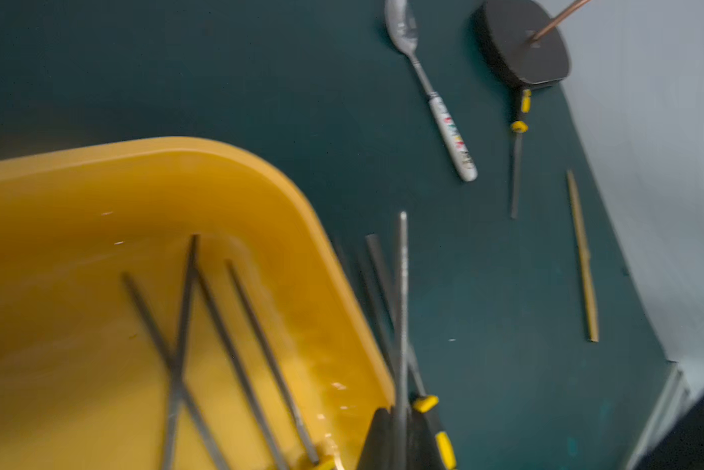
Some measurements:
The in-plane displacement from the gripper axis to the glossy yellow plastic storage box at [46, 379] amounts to 14.6 centimeters left and 2.1 centimeters down.
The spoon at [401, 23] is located 32.7 centimeters from the end effector's fingertips.
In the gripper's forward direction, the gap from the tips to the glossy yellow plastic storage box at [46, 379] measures 3.7 centimeters.
